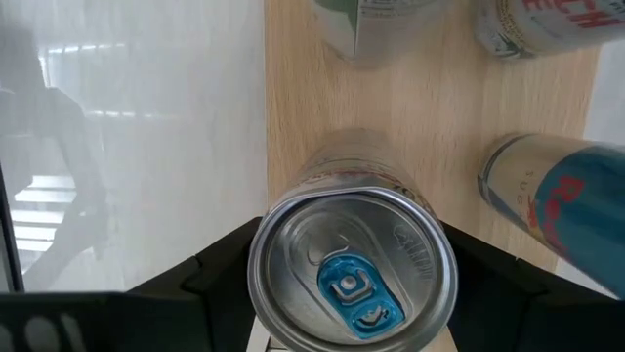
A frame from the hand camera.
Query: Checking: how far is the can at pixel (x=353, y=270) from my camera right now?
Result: 79 mm
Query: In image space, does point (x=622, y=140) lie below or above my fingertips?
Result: above
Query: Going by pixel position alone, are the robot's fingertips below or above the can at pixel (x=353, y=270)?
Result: above
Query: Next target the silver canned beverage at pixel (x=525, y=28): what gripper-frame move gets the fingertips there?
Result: right by 82 mm; up by 69 mm; forward by 58 mm
